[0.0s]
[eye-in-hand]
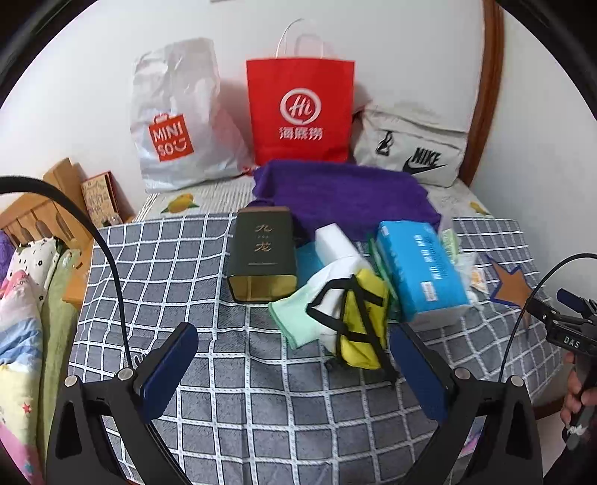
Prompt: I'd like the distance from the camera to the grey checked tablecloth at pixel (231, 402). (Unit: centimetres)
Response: Measured from the camera, the grey checked tablecloth at pixel (231, 402) is 19.7 cm away.

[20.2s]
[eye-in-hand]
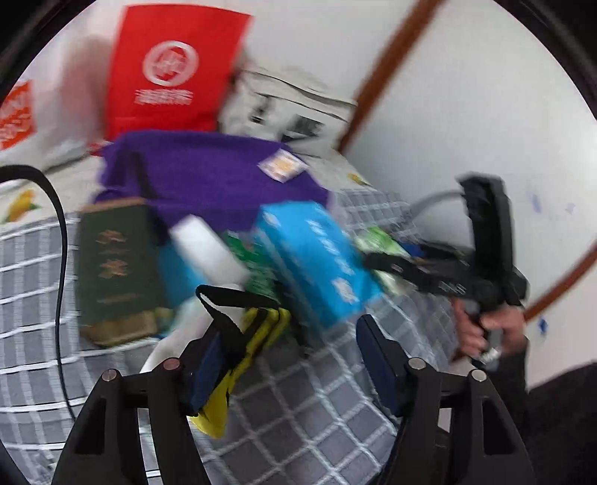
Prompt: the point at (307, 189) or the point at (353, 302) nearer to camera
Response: The point at (307, 189) and the point at (353, 302) differ in depth, and the closer of them is the point at (353, 302).

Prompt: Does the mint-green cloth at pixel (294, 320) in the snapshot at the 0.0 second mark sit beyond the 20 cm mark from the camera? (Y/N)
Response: Y

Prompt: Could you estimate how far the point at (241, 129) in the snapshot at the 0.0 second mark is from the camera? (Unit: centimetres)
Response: The scene depth at the point at (241, 129) in the snapshot at the 0.0 second mark is 52.5 cm.

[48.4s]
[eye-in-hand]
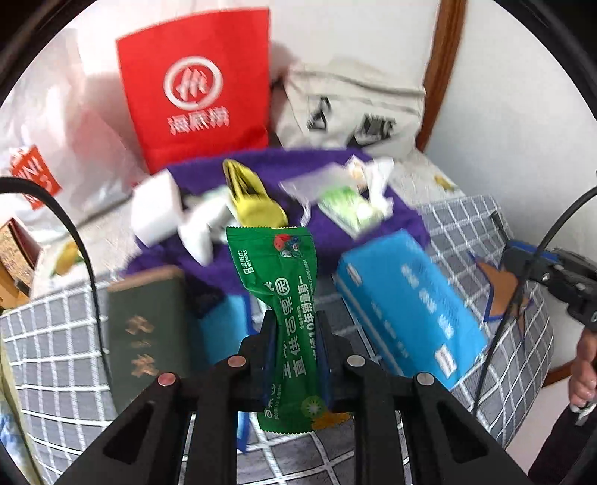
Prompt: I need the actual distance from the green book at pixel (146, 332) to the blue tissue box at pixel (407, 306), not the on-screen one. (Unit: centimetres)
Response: The straight-line distance between the green book at pixel (146, 332) and the blue tissue box at pixel (407, 306) is 20.8 cm.

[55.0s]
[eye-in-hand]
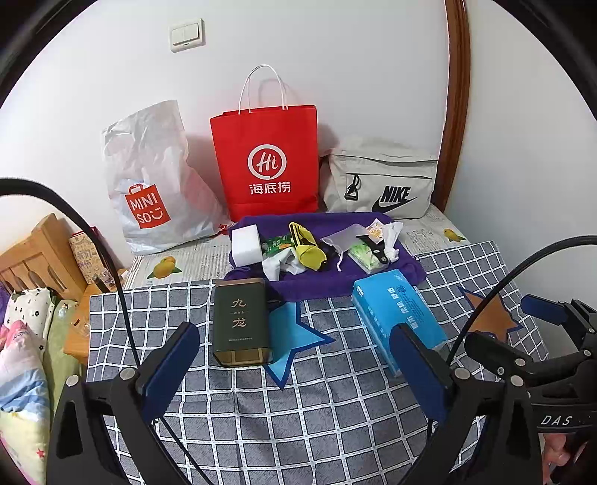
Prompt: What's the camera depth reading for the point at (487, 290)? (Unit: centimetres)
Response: The camera is separated from the point at (487, 290) by 37.8 cm.

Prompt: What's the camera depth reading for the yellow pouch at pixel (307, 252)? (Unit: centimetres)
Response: The camera sees the yellow pouch at pixel (307, 252) at a depth of 39.8 cm.

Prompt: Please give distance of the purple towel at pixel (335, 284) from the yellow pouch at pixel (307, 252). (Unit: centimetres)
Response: The segment joining the purple towel at pixel (335, 284) and the yellow pouch at pixel (307, 252) has a length of 7.4 cm.

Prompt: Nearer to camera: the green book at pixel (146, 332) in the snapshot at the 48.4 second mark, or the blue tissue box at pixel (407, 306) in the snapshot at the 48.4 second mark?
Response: When the green book at pixel (146, 332) in the snapshot at the 48.4 second mark and the blue tissue box at pixel (407, 306) in the snapshot at the 48.4 second mark are compared by distance to the camera, the closer is the green book.

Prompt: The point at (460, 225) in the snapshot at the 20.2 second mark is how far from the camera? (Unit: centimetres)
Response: The distance between the camera and the point at (460, 225) in the snapshot at the 20.2 second mark comes out to 56.2 cm.

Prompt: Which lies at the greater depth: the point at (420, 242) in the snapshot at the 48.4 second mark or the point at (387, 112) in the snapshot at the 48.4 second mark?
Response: Comparing how far the point at (420, 242) in the snapshot at the 48.4 second mark and the point at (387, 112) in the snapshot at the 48.4 second mark are from the camera, the farther is the point at (387, 112) in the snapshot at the 48.4 second mark.

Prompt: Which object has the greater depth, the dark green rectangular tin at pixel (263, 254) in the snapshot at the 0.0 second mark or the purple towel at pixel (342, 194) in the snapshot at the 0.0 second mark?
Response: Looking at the dark green rectangular tin at pixel (263, 254) in the snapshot at the 0.0 second mark and the purple towel at pixel (342, 194) in the snapshot at the 0.0 second mark, the one further back is the purple towel.

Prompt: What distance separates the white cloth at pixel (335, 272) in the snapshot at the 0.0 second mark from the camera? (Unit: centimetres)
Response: Seen from the camera, the white cloth at pixel (335, 272) in the snapshot at the 0.0 second mark lies at a depth of 23.9 cm.

